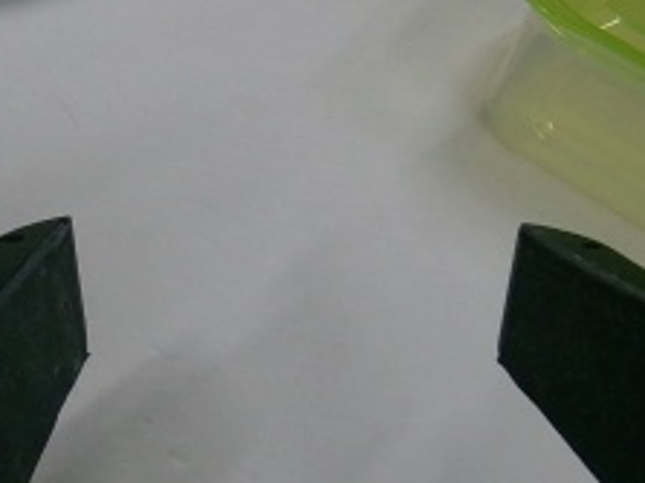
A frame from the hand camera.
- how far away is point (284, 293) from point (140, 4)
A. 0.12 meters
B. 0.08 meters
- A. 0.12 meters
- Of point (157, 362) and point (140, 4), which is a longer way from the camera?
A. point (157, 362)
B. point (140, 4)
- B. point (140, 4)
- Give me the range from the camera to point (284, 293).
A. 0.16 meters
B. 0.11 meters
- A. 0.16 meters
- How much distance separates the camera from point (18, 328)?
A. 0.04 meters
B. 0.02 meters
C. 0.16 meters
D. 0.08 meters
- D. 0.08 meters
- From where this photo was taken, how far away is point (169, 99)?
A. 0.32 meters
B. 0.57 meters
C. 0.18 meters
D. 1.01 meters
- C. 0.18 meters
